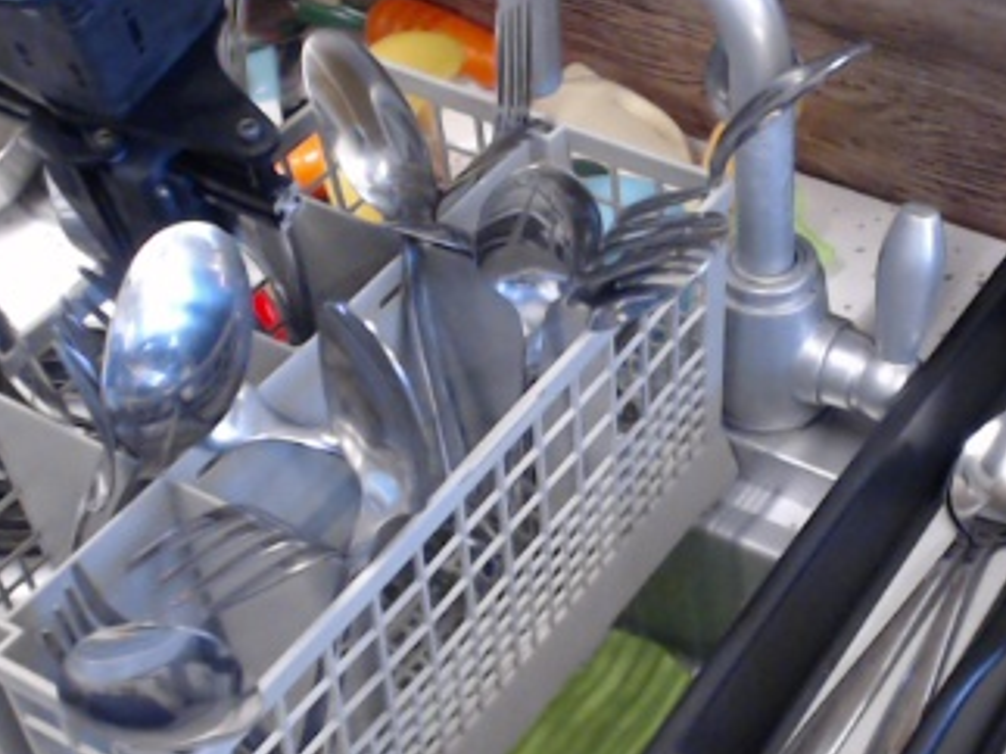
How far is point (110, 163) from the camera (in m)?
0.493
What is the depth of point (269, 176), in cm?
46.2
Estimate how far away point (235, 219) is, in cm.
51.2
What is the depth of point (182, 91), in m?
0.460
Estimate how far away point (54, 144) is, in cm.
47.6
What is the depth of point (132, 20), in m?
0.447
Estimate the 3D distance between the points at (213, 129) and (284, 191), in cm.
2.3
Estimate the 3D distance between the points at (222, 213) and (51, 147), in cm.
5.0
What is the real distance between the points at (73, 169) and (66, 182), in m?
0.008
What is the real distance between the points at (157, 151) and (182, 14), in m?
0.034
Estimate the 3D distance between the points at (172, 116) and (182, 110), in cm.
0.3
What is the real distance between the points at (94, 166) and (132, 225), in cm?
2.6
